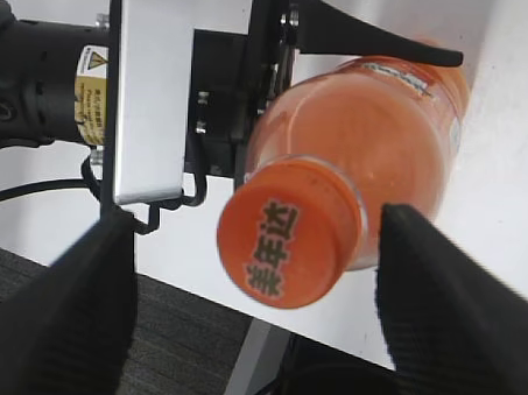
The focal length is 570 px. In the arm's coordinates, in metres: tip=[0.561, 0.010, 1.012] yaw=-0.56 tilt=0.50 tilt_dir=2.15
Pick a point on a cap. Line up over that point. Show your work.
Cap: pixel (290, 230)
Going straight down, the gripper lands at: (276, 236)
Gap right in the image ≈ 0.003 m
Gap up in the image ≈ 0.002 m
Image right, in the arm's axes = (cos(yaw), sin(yaw)) = (cos(-0.56), sin(-0.56)) = (0.847, -0.531)
Image up, in the arm's axes = (-sin(yaw), cos(yaw)) = (0.531, 0.847)
Move = gap right * image right + gap up * image up = 0.003 * (0.847, -0.531) + 0.002 * (0.531, 0.847) = (0.004, 0.000) m
New position = tip + move = (0.561, 0.010) + (0.004, 0.000) = (0.565, 0.010) m
Length of the move = sqrt(0.004^2 + 0.000^2) = 0.004 m
Lined up before moving (within 0.02 m)? 0.004 < 0.02, so yes
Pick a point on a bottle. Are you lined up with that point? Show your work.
Bottle: pixel (363, 136)
Going straight down, the gripper lands at: (276, 236)
Gap right in the image ≈ 0.008 m
Gap up in the image ≈ 0.014 m
Image right, in the arm's axes = (cos(yaw), sin(yaw)) = (cos(-0.56), sin(-0.56)) = (0.847, -0.531)
Image up, in the arm's axes = (-sin(yaw), cos(yaw)) = (0.531, 0.847)
Move = gap right * image right + gap up * image up = 0.008 * (0.847, -0.531) + 0.014 * (0.531, 0.847) = (0.014, 0.008) m
New position = tip + move = (0.561, 0.010) + (0.014, 0.008) = (0.575, 0.018) m
Length of the move = sqrt(0.014^2 + 0.008^2) = 0.016 m
Lined up (within 0.02 m)? 0.016 < 0.02, so yes
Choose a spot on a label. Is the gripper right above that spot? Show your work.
Label: pixel (91, 77)
Going straight down, the gripper lands at: (276, 236)
Gap right in the image ≈ -0.123 m
Gap up in the image ≈ 0.020 m
Image right, in the arm's axes = (cos(yaw), sin(yaw)) = (cos(-0.56), sin(-0.56)) = (0.847, -0.531)
Image up, in the arm's axes = (-sin(yaw), cos(yaw)) = (0.531, 0.847)
Move = gap right * image right + gap up * image up = -0.123 * (0.847, -0.531) + 0.020 * (0.531, 0.847) = (-0.094, 0.082) m
New position = tip + move = (0.561, 0.010) + (-0.094, 0.082) = (0.467, 0.092) m
Length of the move = sqrt((-0.094)^2 + 0.082^2) = 0.125 m
Lined up (within 0.02 m)? 0.125 >= 0.02, so no
